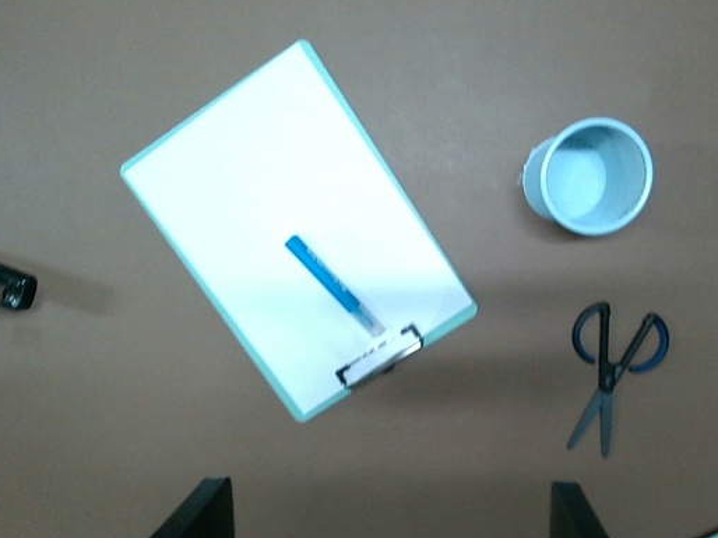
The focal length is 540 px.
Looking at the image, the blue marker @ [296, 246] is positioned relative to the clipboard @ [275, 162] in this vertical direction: down.
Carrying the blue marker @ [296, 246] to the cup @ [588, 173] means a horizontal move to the right in the frame.
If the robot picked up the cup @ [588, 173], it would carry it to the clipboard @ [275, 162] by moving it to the left in the frame.
